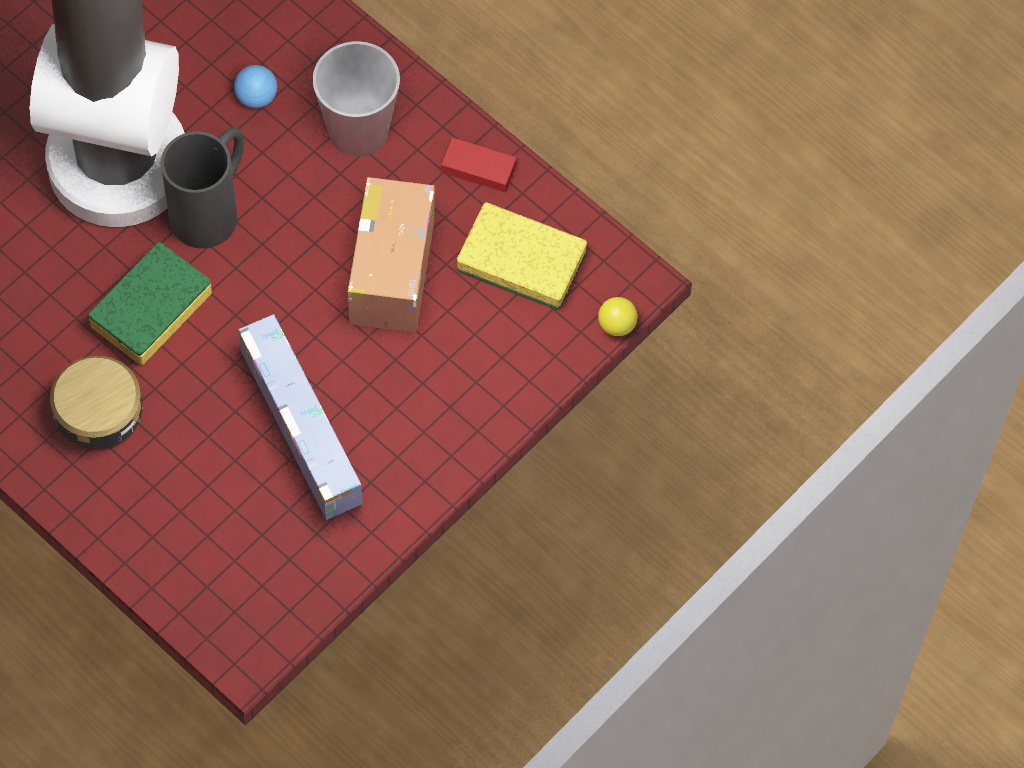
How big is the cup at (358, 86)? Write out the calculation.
Physical size ≈ 11.1 cm
Opposite edges: (344, 43), (379, 148)
Apparent size = √((379 - 344)² + (148 - 43)²) = 111 px
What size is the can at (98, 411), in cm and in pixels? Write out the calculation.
Physical size ≈ 8.9 cm
Opposite edges: (85, 357), (107, 447)
Apparent size = √((107 - 85)² + (447 - 357)²) = 93 px
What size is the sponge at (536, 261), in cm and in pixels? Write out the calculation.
Physical size ≈ 11.1 cm
Opposite edges: (468, 235), (574, 276)
Apparent size = √((574 - 468)² + (276 - 235)²) = 114 px
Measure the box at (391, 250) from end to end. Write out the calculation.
Physical size ≈ 14.1 cm
Opposite edges: (379, 327), (403, 182)
Apparent size = √((403 - 379)² + (327 - 182)²) = 147 px
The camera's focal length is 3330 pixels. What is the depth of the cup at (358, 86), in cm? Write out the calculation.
Depth = focal length · physical size / apparent size = 3330 · 11.1 / 111 = 333.0 cm
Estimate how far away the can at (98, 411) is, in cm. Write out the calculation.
Depth = focal length · physical size / apparent size = 3330 · 8.9 / 93 = 318.7 cm
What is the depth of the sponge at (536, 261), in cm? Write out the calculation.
Depth = focal length · physical size / apparent size = 3330 · 11.1 / 114 = 324.2 cm
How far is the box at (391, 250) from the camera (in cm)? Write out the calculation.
Depth = focal length · physical size / apparent size = 3330 · 14.1 / 147 = 319.4 cm
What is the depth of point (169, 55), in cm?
311.6
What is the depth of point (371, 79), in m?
3.266
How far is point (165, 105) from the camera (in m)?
3.148
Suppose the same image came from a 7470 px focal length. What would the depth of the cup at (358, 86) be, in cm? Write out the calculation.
Depth = focal length · physical size / apparent size = 7470 · 11.1 / 111 = 747.0 cm
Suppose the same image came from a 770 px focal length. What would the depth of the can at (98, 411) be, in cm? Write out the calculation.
Depth = focal length · physical size / apparent size = 770 · 8.9 / 93 = 73.7 cm
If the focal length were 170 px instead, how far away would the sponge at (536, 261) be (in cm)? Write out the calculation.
Depth = focal length · physical size / apparent size = 170 · 11.1 / 114 = 16.6 cm
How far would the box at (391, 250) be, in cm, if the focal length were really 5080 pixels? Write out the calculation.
Depth = focal length · physical size / apparent size = 5080 · 14.1 / 147 = 487.3 cm
